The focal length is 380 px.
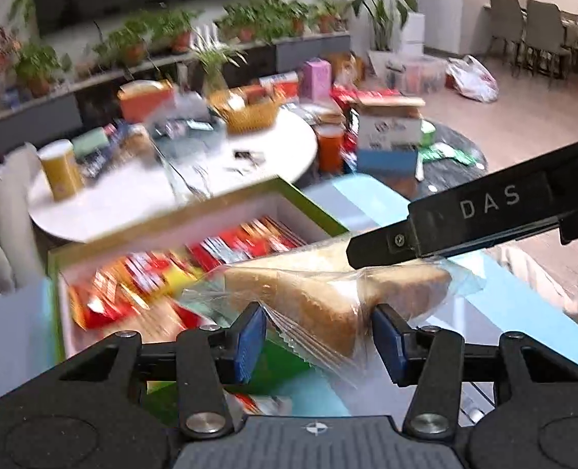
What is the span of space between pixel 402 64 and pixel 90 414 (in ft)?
9.396

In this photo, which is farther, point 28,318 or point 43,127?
point 43,127

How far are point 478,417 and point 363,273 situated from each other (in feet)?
0.664

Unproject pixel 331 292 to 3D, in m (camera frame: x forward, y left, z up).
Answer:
(0.140, -0.016, -0.021)

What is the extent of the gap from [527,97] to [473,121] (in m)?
1.110

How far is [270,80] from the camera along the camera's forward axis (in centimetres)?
234.8

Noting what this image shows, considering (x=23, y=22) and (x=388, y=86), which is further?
(x=388, y=86)

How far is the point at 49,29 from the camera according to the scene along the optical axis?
1714 millimetres

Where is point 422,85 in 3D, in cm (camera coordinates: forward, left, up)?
(257.3, -98.2, 110.7)

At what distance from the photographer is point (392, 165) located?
0.809 m

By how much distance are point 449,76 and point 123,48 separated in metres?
2.390

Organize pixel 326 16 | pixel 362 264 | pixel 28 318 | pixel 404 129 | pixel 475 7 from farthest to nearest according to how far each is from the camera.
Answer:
pixel 475 7 → pixel 326 16 → pixel 404 129 → pixel 28 318 → pixel 362 264

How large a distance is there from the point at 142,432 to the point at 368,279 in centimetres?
10.6

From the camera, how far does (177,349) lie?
0.093 m

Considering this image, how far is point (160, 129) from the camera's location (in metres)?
0.886

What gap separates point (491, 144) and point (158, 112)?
1.782 metres

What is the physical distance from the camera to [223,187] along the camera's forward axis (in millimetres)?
763

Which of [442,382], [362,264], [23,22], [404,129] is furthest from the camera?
[23,22]

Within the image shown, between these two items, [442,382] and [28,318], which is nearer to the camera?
[442,382]

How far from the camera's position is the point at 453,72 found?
8.479 ft

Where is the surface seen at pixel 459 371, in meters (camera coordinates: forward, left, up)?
(0.076, -0.038, -0.031)

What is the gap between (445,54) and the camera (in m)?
3.767

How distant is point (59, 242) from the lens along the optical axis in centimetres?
68.8
